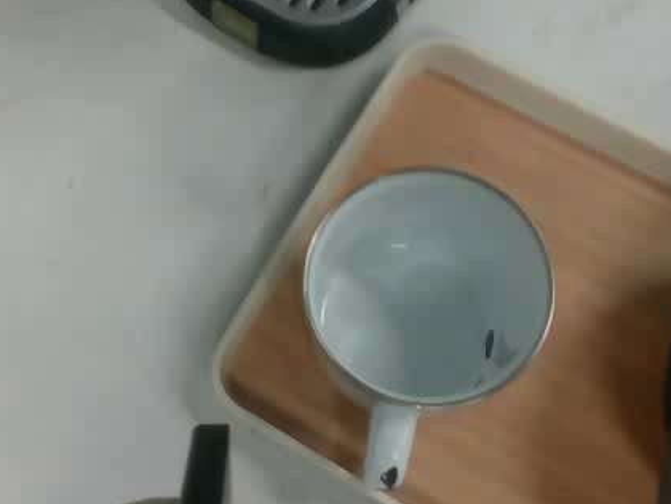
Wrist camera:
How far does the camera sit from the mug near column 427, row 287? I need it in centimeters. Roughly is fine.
40 centimeters

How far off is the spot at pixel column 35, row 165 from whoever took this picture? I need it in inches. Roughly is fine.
17 inches

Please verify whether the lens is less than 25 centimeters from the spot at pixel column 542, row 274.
Nope

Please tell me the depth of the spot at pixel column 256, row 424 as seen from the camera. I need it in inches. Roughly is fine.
16 inches

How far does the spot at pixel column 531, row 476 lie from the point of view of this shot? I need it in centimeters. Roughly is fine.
40 centimeters

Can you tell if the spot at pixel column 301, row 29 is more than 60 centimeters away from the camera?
Nope

